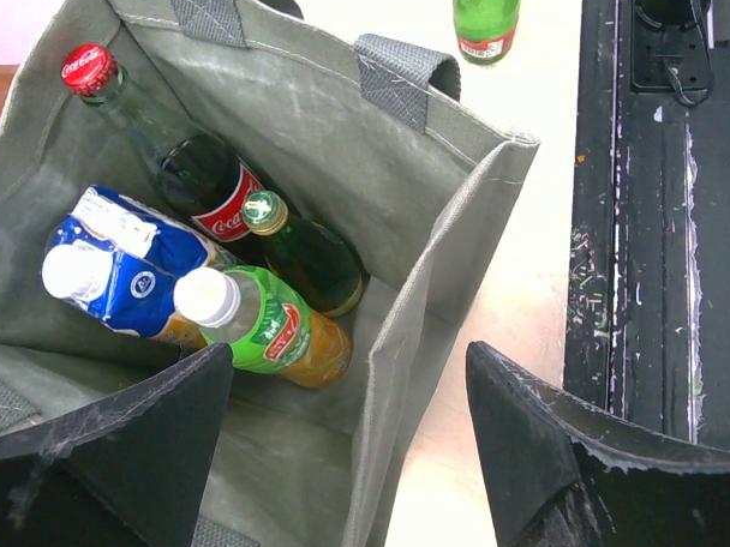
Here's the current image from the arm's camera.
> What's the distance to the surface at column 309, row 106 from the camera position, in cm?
26.2cm
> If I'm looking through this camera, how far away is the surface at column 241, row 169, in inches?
13.2in
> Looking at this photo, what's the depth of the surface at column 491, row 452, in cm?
11.9cm
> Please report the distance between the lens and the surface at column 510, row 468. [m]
0.103m
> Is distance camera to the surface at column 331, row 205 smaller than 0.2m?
no
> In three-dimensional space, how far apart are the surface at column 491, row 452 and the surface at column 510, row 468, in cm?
1.6cm
